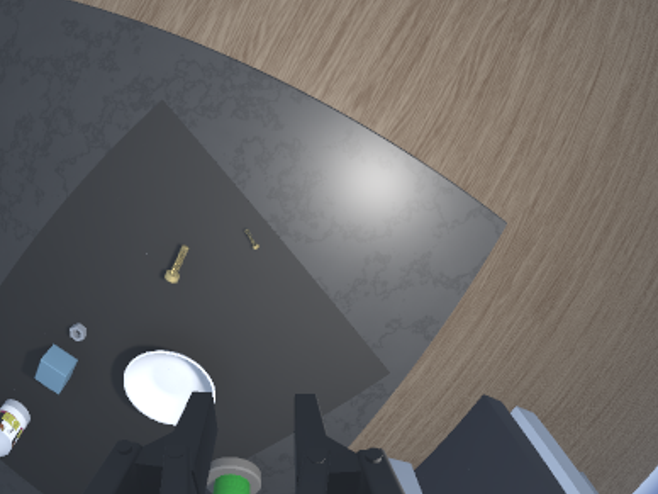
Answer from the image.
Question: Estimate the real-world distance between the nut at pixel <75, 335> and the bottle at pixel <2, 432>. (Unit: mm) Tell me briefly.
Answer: Estimated: 213 millimetres.

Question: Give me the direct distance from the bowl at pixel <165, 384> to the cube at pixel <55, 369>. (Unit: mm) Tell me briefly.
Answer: About 146 millimetres apart.

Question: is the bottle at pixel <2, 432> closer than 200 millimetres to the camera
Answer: no

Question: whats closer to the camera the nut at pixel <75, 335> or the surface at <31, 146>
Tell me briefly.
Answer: Closer: the surface at <31, 146>

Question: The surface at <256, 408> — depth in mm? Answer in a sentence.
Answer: The depth is 457 millimetres.

